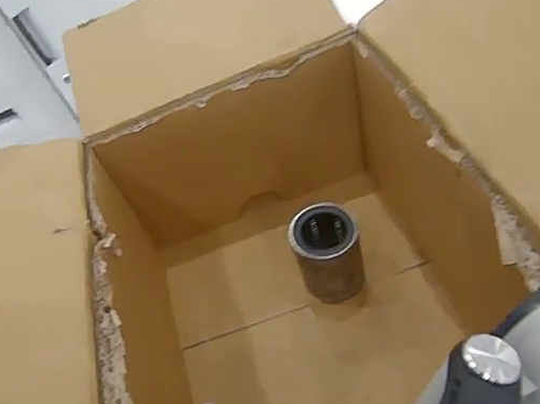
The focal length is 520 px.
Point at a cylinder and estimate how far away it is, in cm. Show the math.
Position in the image: (324, 238)
Edge pixels: (312, 205), (347, 299)
Size in the image = √((347 - 312)² + (299 - 205)²) = 100 px
Real size ≈ 8.0 cm
Depth = focal length · real size / size in the image = 520 · 8.0 / 100 = 41.6 cm
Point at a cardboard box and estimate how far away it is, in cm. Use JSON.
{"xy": [159, 367], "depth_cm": 37.2}
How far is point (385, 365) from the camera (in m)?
0.378
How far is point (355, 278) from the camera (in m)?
0.404
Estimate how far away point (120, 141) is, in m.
0.419
